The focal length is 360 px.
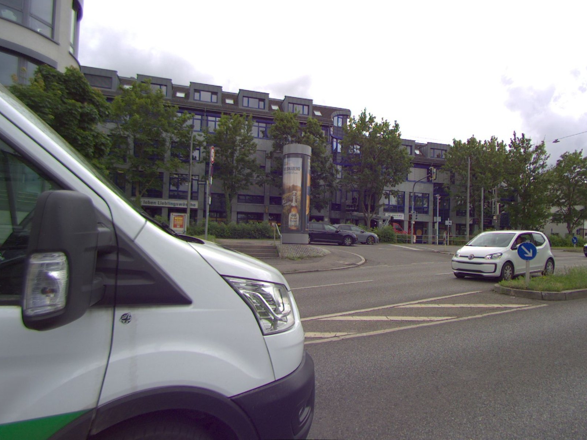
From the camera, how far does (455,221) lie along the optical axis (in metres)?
52.7

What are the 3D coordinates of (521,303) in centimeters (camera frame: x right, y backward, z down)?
(433, -670, 152)

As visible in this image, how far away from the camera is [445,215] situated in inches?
1957

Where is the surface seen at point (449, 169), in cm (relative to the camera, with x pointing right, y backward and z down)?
(2191, -5014, -687)

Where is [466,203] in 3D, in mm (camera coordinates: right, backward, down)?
(21654, -44506, -1937)

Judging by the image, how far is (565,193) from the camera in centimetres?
5008

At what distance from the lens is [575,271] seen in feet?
30.5

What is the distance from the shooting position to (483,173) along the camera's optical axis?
45.1 meters

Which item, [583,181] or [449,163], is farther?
[583,181]

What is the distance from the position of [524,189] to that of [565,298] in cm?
4608

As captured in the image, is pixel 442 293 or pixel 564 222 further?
pixel 564 222

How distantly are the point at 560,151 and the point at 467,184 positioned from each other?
1923cm

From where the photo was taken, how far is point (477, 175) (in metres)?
43.9

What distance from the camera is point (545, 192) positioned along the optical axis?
1996 inches

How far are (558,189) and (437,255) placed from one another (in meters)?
42.5

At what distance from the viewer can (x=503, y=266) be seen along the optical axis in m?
10.3

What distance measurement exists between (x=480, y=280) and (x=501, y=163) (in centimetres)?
4377

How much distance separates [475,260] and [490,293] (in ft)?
11.4

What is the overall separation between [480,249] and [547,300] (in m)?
3.55

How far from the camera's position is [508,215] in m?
55.8

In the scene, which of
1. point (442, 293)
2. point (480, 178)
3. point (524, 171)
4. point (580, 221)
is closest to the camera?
point (442, 293)

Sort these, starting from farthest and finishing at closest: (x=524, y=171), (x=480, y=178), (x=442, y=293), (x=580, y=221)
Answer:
(x=580, y=221)
(x=524, y=171)
(x=480, y=178)
(x=442, y=293)

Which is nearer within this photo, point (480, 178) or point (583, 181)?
point (480, 178)
